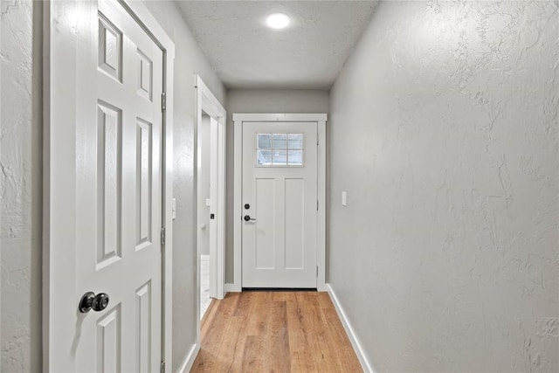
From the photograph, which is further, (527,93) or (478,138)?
(478,138)

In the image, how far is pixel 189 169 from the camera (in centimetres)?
231

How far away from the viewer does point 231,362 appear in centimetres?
238

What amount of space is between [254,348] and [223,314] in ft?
2.45

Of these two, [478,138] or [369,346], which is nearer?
[478,138]

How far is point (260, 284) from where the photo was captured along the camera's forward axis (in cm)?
393

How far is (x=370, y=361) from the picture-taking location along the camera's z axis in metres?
2.16

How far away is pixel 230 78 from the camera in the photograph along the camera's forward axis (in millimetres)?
3459

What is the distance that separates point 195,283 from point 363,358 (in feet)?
4.12

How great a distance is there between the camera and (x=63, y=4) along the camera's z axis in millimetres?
931

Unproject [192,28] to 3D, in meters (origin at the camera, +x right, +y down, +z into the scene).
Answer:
(-0.59, -1.08, 2.33)

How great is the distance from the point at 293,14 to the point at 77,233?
1.80 meters

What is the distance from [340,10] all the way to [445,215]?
1496 millimetres

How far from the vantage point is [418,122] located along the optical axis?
1.45 meters

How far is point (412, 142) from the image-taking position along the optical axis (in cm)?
152

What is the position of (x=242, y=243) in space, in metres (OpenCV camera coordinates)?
(-0.42, 0.65, 3.92)

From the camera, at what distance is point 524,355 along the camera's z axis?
82 centimetres

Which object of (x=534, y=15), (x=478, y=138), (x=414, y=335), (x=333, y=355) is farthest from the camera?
(x=333, y=355)

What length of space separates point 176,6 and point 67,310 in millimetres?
1769

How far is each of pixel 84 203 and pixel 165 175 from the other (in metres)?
0.71

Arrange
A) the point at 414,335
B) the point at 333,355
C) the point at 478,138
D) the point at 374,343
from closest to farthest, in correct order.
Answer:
the point at 478,138 < the point at 414,335 < the point at 374,343 < the point at 333,355

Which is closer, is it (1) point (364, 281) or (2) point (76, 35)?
(2) point (76, 35)

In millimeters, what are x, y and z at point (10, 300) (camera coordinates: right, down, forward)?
(-626, 265, 799)
